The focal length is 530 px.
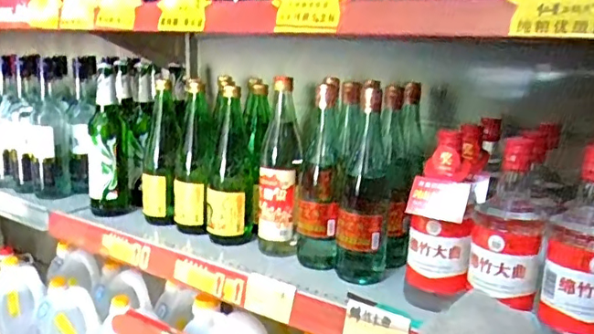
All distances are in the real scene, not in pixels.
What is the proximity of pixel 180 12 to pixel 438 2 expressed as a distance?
0.374 m

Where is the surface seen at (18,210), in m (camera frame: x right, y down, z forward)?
(-0.513, 0.080, 0.980)

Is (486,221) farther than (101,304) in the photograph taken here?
No

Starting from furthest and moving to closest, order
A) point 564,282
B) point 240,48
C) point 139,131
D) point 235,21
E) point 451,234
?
point 240,48
point 139,131
point 235,21
point 451,234
point 564,282

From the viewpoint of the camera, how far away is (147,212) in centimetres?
93.7

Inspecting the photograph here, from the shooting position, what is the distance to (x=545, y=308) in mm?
573

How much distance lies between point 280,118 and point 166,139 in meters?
0.232

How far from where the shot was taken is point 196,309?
85.1cm

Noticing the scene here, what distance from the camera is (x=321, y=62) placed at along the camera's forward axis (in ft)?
3.334

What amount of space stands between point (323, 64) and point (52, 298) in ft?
2.292

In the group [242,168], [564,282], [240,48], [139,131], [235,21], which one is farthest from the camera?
[240,48]

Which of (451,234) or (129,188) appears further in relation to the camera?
(129,188)

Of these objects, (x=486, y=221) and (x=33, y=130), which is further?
(x=33, y=130)

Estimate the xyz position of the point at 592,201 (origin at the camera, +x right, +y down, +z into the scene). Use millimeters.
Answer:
(331, 38, 597)

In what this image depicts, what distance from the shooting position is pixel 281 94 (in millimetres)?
779

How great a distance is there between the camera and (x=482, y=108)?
107.8 cm

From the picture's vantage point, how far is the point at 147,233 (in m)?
0.931

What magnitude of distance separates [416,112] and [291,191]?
0.762 ft

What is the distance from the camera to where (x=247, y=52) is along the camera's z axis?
1.095m

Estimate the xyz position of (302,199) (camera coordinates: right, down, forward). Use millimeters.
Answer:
(9, 48, 791)

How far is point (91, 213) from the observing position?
3.225 feet

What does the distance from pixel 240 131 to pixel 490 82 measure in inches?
19.95
